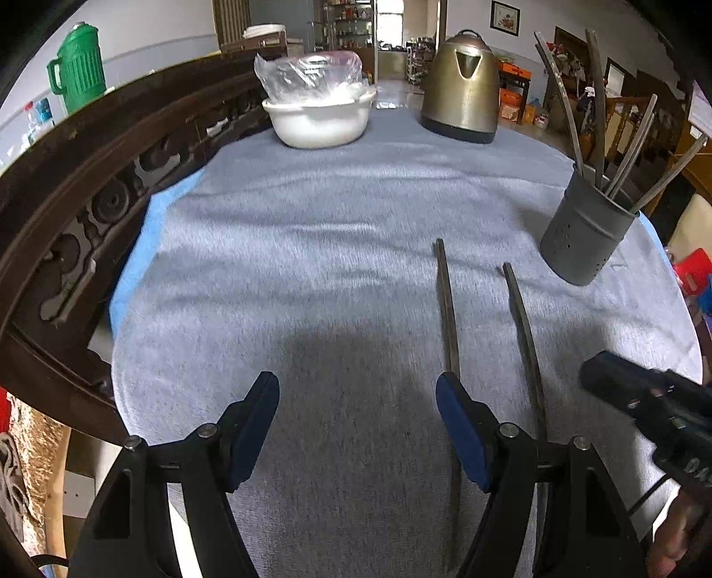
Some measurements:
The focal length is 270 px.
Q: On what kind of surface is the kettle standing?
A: The kettle is standing on a surface covered with a grey cloth.
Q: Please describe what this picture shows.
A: The picture shows a black gripper over a grey cloth-covered surface with two thin dark sticks, a dark grey container holding more sticks, a metallic kettle and a white bowl containing clear plastic.
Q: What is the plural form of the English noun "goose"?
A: Geese
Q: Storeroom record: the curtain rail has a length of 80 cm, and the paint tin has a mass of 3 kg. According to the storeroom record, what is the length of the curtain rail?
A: The length of the curtain rail is 80 cm.
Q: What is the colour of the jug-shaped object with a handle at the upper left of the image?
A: The jug-shaped object is green.
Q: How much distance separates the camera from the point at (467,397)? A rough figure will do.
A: Around 4 inches.
